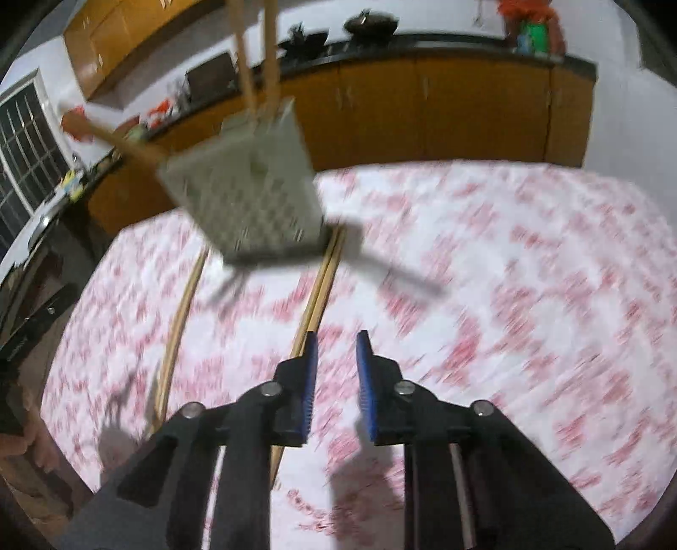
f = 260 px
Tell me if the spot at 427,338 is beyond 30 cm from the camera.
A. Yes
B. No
B

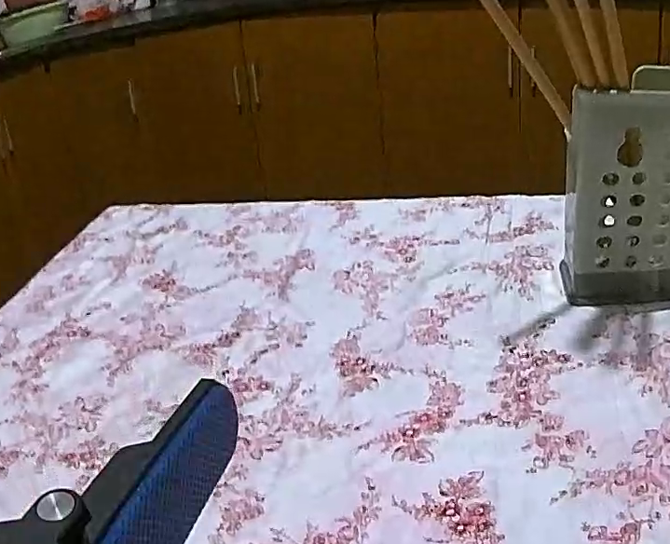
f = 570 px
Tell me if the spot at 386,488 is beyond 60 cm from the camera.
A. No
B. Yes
A

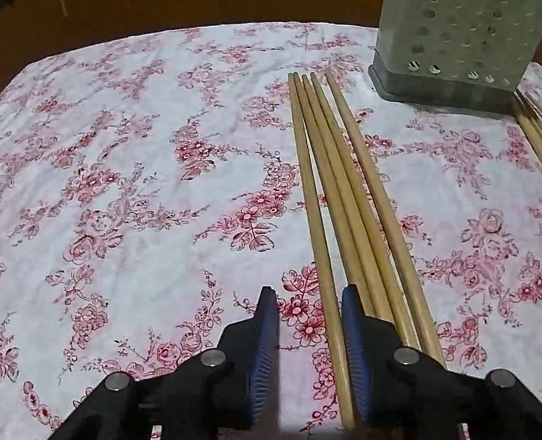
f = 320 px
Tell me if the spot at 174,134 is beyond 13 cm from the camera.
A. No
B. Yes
B

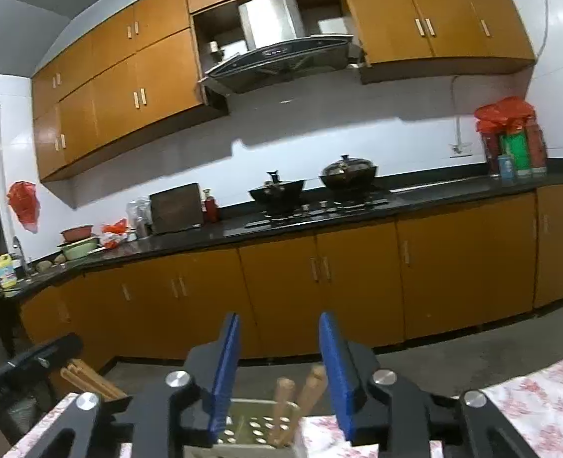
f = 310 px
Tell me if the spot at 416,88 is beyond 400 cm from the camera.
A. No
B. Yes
A

